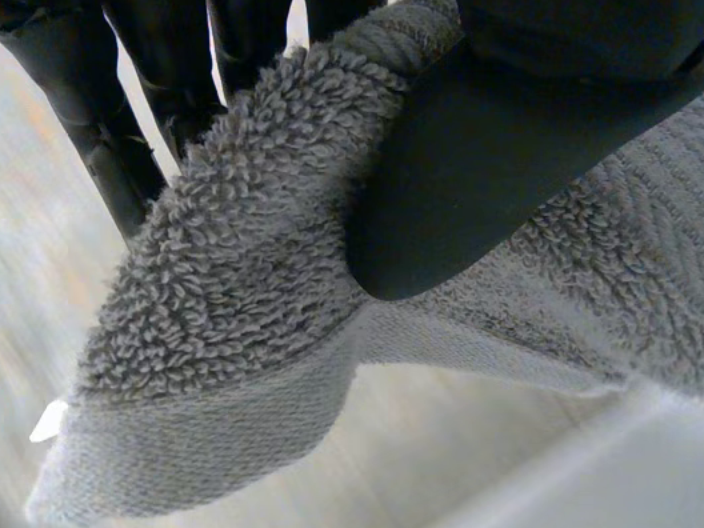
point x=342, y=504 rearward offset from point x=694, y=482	3.1 in.
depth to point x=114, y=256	21.0 in.
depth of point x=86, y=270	20.7 in.
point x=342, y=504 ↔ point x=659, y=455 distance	12.0 in.
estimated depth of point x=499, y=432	21.9 in.
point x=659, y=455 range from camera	19.4 in.
